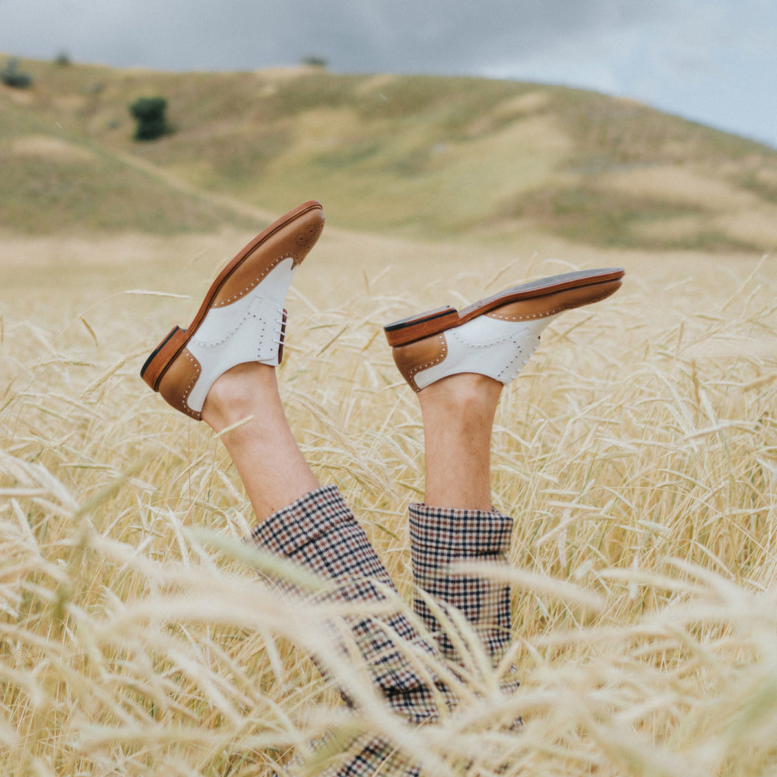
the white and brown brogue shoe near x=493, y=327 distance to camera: 106 centimeters
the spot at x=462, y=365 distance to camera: 105 centimeters
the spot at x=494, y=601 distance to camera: 90 centimeters
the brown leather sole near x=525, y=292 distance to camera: 106 centimeters
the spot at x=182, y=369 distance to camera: 103 centimeters
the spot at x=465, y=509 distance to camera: 93 centimeters
